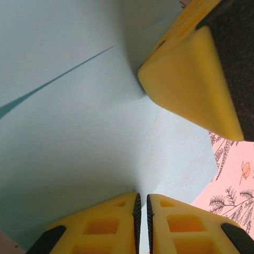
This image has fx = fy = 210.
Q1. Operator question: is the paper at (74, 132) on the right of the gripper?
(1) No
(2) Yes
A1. 1

